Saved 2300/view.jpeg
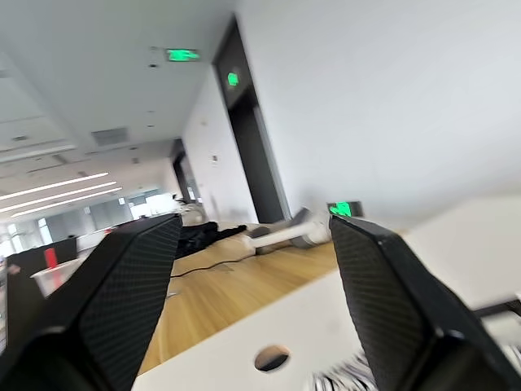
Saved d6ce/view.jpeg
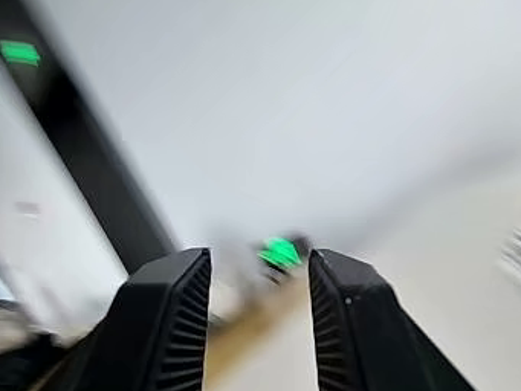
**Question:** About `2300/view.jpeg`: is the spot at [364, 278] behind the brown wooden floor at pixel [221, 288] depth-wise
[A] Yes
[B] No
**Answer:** B

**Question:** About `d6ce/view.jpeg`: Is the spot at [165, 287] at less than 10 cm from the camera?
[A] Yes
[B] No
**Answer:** A

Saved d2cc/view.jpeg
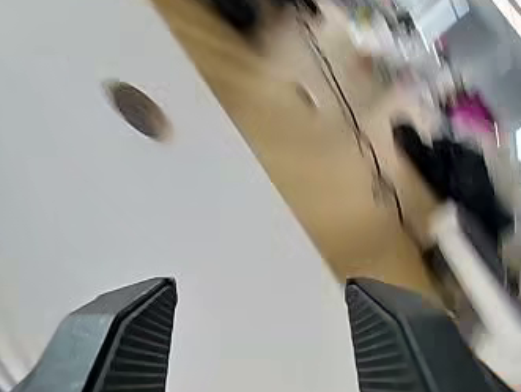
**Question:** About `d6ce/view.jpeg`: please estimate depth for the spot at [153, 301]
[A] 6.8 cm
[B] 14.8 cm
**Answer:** A

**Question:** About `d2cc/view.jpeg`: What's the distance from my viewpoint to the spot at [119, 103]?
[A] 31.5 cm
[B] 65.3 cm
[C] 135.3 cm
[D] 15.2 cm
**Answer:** A

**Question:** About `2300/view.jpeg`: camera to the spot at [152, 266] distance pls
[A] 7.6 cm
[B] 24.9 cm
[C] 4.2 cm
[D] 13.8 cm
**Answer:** A

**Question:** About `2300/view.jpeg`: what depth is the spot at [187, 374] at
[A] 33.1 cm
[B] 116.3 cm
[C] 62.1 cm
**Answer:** A

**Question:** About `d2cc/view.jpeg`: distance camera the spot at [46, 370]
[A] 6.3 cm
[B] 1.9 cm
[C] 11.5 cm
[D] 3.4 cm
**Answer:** A

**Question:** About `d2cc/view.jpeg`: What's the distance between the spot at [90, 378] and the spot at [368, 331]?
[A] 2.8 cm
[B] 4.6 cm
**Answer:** B

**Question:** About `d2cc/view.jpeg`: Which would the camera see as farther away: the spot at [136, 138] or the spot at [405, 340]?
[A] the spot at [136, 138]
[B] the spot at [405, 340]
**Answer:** A

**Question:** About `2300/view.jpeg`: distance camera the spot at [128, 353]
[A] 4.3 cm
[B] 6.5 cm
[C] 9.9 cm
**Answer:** B

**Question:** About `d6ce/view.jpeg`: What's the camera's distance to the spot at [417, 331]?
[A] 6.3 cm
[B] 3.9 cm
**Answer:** A

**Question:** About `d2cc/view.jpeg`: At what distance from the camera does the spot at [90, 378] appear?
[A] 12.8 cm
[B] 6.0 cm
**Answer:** B

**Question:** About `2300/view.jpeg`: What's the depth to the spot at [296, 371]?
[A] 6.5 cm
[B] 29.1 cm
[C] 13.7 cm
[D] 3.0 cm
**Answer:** B

